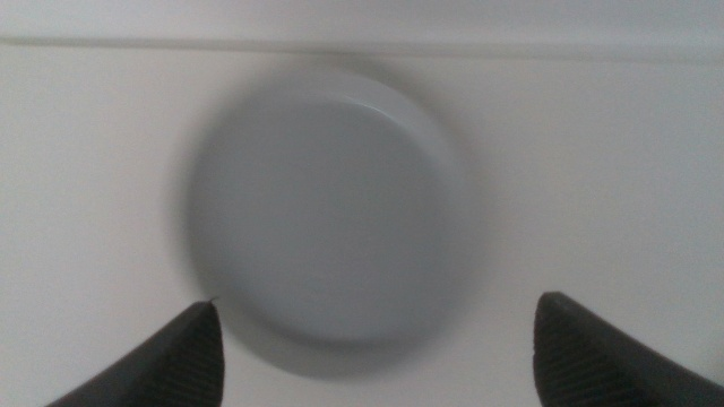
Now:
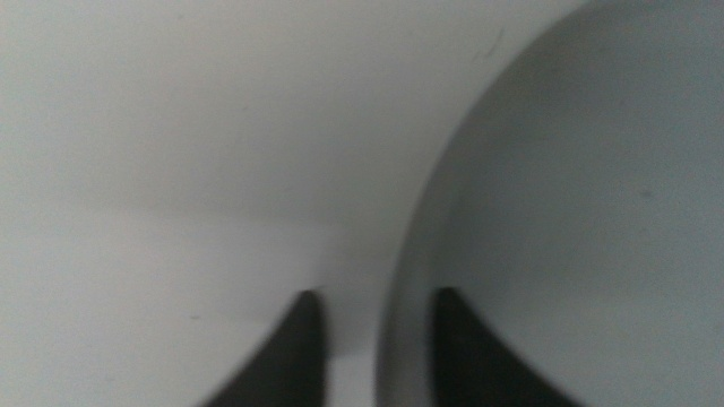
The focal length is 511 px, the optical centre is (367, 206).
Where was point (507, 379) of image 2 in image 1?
on the gripper
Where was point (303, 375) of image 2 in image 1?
on the gripper
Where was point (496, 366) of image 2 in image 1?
on the gripper
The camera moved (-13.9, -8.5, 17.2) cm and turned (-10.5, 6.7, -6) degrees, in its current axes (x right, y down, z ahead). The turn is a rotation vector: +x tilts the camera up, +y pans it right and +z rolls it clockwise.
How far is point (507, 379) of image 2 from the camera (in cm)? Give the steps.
Match in image 1: it moves with the camera, so can't triangulate
Estimated depth ≈ 7.9 cm
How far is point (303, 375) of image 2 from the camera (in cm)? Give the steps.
Match in image 1: it moves with the camera, so can't triangulate
Estimated depth ≈ 9.1 cm
